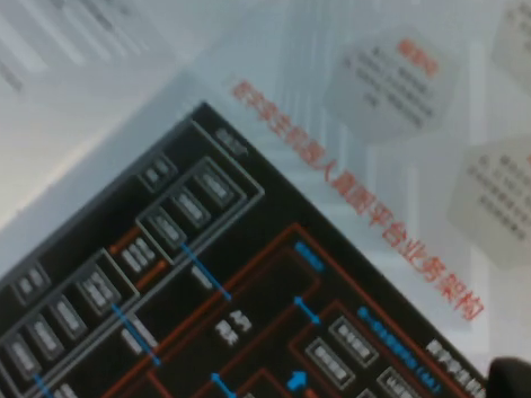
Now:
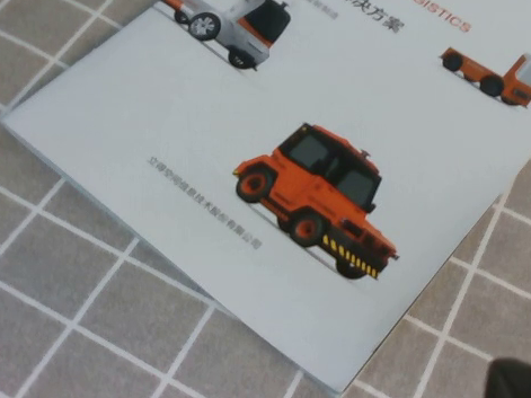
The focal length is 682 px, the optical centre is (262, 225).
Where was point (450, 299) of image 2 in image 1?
out of view
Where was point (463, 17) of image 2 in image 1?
out of view
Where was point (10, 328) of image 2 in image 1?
out of view
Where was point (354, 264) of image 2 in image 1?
out of view
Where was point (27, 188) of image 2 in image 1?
out of view
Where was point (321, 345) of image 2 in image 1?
out of view
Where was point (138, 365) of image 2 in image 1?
out of view
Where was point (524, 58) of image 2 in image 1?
out of view
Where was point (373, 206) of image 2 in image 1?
out of view
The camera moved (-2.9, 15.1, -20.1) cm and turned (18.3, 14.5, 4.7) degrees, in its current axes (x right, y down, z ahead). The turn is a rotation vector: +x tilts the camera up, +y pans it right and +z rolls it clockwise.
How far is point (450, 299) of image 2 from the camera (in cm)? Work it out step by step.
In image 1: out of view, so can't triangulate
Depth ≈ 31.4 cm
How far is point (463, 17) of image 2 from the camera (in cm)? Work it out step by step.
In image 1: out of view, so can't triangulate
Depth ≈ 39.8 cm
